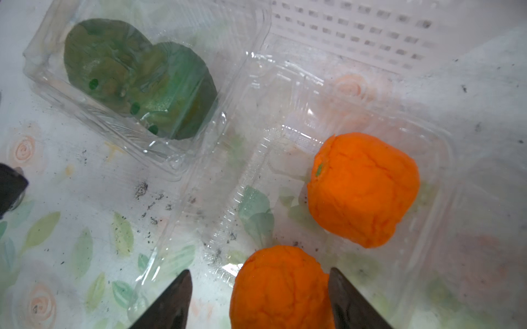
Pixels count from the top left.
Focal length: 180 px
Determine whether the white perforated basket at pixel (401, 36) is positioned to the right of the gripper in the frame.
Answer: yes
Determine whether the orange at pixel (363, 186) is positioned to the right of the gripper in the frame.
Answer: yes
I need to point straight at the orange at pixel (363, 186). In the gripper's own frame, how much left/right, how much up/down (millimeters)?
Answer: right by 60 mm / up by 33 mm
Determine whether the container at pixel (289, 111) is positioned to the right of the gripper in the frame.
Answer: yes
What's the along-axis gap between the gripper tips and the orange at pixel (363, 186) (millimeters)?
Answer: 30 mm
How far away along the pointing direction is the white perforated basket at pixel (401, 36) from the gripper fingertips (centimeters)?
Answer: 7.2 cm
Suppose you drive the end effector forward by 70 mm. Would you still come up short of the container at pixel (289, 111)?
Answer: yes
